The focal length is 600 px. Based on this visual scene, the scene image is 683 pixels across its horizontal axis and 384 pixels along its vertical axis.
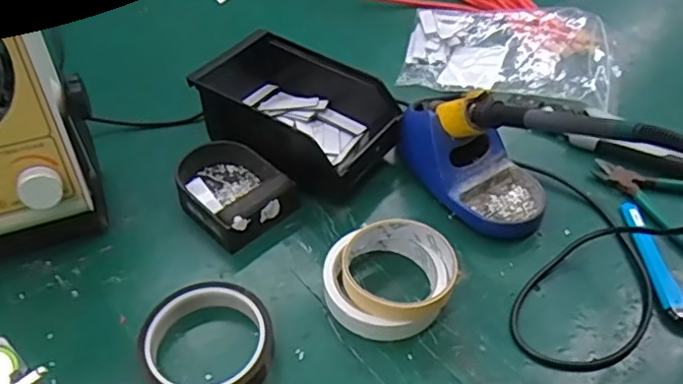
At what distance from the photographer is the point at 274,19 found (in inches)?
28.88

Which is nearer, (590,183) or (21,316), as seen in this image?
(21,316)

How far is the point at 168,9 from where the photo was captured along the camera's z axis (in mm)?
762

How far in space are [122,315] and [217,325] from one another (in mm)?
71

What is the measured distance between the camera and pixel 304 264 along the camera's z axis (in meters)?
0.482

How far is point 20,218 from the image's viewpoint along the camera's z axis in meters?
0.446

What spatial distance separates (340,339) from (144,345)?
137 millimetres

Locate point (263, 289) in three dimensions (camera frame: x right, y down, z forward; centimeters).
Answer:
(-6.1, 7.6, 46.6)

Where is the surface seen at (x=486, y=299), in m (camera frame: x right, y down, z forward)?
(0.111, 0.083, 0.458)

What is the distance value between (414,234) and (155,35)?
45.0 cm

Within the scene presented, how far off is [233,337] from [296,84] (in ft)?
0.893

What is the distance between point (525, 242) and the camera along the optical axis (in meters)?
0.501

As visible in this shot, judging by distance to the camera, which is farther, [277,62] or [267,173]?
[277,62]

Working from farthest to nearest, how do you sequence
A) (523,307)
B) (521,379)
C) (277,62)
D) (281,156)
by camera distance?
(277,62) > (281,156) > (523,307) > (521,379)

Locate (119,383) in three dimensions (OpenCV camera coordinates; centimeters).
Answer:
(-15.5, 13.3, 41.6)

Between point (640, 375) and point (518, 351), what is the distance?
8.3cm

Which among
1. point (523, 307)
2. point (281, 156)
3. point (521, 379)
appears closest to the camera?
point (521, 379)

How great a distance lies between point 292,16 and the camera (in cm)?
73.1

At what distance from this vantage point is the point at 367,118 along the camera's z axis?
0.573m

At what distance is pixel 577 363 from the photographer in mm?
423

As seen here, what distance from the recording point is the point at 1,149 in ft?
1.371

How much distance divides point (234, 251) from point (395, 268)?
5.19 inches

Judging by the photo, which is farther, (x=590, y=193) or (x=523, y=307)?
(x=590, y=193)
